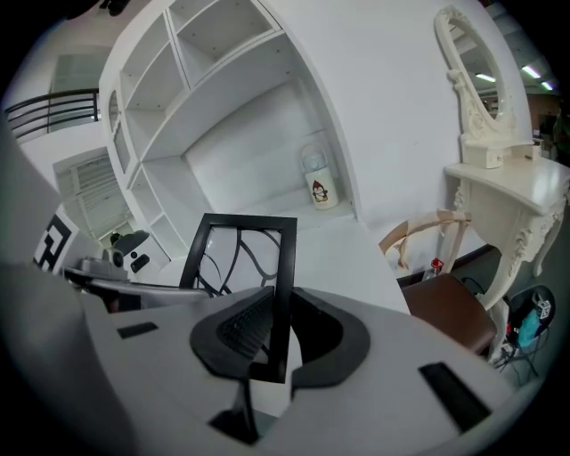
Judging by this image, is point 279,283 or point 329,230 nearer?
point 279,283

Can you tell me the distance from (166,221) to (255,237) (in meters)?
0.865

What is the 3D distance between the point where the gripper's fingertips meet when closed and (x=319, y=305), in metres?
0.041

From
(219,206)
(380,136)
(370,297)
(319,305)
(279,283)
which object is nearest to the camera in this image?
(319,305)

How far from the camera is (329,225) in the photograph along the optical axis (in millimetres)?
361

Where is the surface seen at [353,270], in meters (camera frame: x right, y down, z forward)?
(0.117, 0.081, 0.209)

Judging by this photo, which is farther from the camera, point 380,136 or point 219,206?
point 219,206

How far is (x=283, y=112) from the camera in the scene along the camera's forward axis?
0.430 metres

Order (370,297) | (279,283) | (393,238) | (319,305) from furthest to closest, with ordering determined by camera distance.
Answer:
(393,238) > (370,297) > (279,283) > (319,305)

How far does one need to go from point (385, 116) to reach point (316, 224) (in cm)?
48.3

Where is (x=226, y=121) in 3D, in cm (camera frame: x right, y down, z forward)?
(-25.5, -44.5, 47.9)

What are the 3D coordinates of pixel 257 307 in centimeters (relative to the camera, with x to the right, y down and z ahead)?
(-1.9, 5.9, 8.4)

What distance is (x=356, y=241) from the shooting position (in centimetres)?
26.5

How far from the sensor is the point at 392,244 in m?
0.328

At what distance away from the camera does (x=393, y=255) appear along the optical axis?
324mm

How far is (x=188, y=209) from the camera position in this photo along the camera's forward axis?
58.1 centimetres

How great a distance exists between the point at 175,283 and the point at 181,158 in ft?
2.029

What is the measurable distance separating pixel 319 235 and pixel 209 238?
26.7cm

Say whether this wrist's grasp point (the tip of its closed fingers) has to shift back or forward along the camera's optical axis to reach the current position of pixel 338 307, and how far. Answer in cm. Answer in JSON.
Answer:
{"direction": "back", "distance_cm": 3.5}

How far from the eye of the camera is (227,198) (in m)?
0.665

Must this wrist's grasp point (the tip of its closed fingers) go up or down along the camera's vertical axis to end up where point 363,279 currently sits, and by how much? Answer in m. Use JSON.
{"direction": "down", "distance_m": 0.036}

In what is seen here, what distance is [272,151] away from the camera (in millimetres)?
514

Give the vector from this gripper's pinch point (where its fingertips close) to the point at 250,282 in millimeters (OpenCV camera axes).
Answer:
(-25, 4, 13)

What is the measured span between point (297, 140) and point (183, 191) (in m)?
0.588

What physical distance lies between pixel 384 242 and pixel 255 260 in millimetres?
370

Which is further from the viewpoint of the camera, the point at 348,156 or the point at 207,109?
the point at 207,109

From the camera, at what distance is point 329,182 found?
1.266 feet
